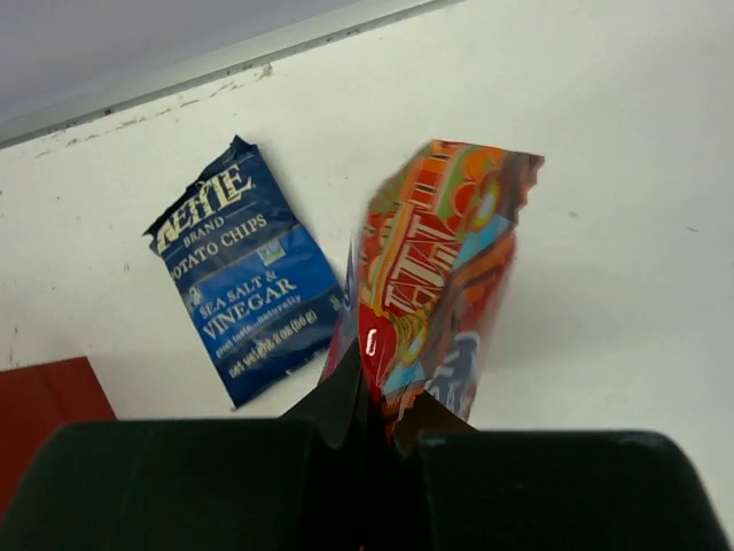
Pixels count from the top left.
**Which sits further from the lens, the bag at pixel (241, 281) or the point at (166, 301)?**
the point at (166, 301)

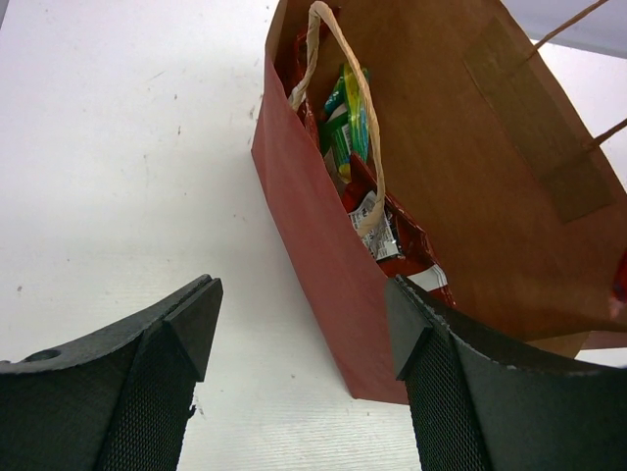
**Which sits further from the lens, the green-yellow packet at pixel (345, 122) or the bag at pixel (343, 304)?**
the green-yellow packet

